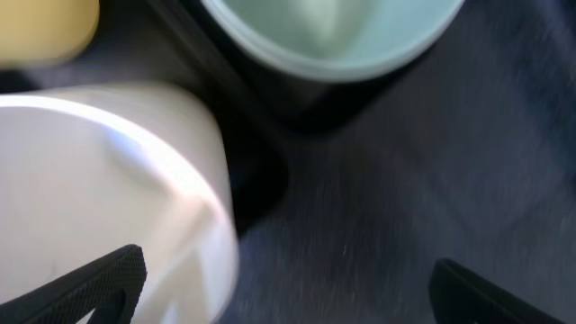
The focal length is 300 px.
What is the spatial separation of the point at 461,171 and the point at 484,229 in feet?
0.153

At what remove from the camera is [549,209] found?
0.642 feet

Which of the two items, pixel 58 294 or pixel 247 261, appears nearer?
pixel 58 294

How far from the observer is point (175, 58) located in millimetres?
135

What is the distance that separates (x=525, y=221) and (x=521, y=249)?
2.1 centimetres

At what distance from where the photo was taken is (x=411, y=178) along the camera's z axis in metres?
0.172

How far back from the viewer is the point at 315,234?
0.554 feet

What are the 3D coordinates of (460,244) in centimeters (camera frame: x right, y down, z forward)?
(11.3, 5.2, 19.0)

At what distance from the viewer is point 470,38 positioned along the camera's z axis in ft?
0.514

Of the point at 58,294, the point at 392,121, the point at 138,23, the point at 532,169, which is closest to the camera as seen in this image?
the point at 58,294

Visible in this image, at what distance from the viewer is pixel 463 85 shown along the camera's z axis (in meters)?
0.163

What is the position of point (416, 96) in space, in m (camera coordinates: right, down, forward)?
(0.070, -0.037, 0.159)

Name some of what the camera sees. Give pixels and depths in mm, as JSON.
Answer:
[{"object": "cream cup", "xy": [109, 181], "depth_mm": 146}, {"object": "pale green cup", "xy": [333, 28], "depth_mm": 151}]

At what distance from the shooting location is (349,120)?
157 mm

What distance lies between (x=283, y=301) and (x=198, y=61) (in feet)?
0.463

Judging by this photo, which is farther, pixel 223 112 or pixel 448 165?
pixel 448 165

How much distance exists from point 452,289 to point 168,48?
14.4 centimetres

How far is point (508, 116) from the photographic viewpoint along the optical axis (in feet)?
0.567
